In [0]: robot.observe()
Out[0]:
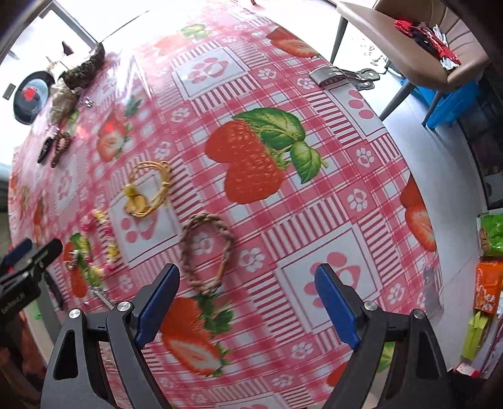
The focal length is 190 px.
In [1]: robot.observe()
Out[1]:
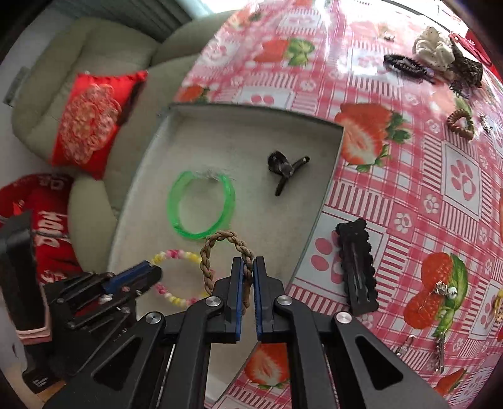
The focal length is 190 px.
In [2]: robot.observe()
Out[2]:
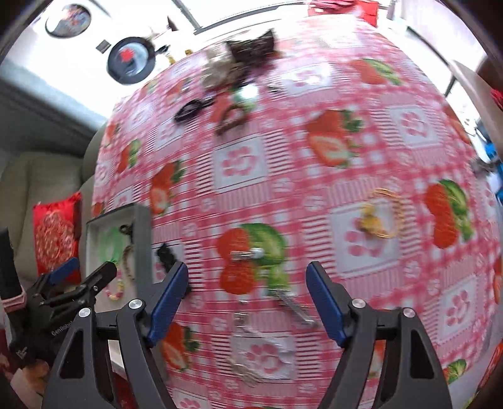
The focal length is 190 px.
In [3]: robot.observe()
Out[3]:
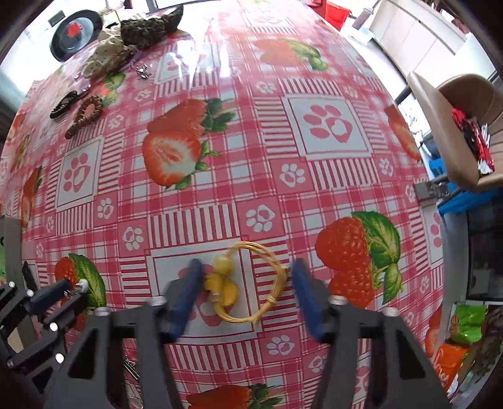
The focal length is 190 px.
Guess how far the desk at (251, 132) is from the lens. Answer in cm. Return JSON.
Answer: {"estimate_cm": 14.4}
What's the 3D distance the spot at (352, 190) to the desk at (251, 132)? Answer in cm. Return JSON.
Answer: {"estimate_cm": 9.3}
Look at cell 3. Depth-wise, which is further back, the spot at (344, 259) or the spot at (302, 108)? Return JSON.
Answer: {"estimate": "spot at (302, 108)"}
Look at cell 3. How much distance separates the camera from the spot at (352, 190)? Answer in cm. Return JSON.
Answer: {"estimate_cm": 13.7}
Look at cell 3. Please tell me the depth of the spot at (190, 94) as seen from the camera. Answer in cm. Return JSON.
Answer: {"estimate_cm": 15.4}
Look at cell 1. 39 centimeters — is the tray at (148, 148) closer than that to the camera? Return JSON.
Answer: {"estimate": true}
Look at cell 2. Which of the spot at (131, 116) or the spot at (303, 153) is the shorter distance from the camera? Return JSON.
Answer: {"estimate": "spot at (303, 153)"}
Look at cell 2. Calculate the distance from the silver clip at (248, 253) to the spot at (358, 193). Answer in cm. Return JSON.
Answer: {"estimate_cm": 13.8}
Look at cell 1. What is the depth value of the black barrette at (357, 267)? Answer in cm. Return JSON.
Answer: {"estimate_cm": 13.5}
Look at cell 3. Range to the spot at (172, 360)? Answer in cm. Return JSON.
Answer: {"estimate_cm": 11.1}
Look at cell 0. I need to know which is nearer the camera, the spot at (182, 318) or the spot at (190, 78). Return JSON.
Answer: {"estimate": "spot at (182, 318)"}
